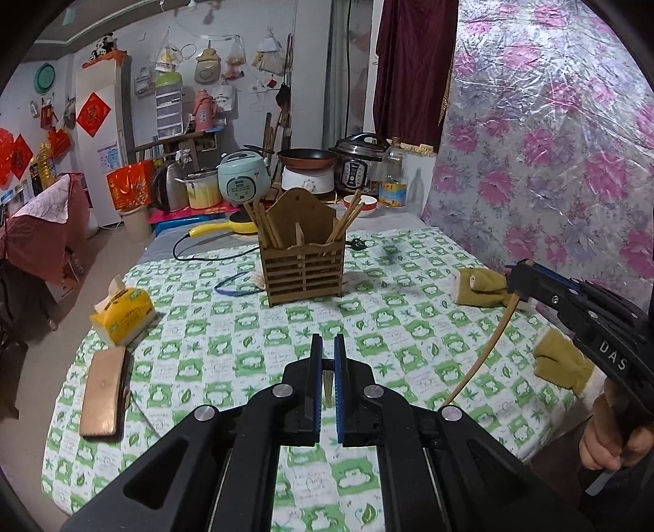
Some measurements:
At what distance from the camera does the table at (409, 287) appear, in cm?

50.4 centimeters

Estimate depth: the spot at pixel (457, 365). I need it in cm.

33.3 centimeters

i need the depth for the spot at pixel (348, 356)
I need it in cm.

36.0 centimeters

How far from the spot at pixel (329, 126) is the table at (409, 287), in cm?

216.5 centimeters

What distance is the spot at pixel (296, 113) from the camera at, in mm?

1919 millimeters

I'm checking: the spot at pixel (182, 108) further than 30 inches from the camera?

yes

